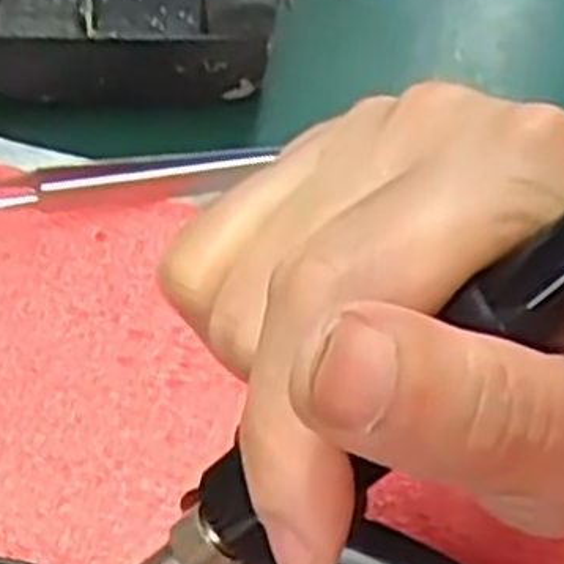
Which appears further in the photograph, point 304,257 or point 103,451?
point 103,451

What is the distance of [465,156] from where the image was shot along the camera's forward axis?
16.5cm

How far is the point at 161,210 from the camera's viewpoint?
31.1 centimetres

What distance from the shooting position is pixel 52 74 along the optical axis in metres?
0.34

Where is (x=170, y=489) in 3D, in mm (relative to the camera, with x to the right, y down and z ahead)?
(-26, 49, 256)

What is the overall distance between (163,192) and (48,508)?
0.331 feet

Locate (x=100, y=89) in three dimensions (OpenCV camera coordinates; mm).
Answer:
(-56, -59, 340)

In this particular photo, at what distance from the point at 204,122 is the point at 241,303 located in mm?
191

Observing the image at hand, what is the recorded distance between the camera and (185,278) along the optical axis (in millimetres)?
178

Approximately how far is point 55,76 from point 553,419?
0.23 meters

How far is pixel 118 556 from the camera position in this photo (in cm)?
24.5

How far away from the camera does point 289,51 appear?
36.5 centimetres

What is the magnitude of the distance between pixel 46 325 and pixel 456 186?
153 millimetres

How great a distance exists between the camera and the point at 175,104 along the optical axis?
0.34m

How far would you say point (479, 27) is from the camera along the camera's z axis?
0.38 m

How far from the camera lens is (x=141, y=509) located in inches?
9.96

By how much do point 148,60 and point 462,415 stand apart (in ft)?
0.73

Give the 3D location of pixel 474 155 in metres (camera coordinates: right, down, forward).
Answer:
(0.028, -0.018, 0.165)

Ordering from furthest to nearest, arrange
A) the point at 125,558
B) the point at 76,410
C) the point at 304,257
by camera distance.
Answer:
the point at 76,410 > the point at 125,558 > the point at 304,257

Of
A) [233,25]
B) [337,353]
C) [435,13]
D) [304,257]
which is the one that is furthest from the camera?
[435,13]

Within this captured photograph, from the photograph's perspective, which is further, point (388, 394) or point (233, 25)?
point (233, 25)

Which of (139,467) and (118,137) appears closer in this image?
(139,467)

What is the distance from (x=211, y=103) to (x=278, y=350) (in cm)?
20.6
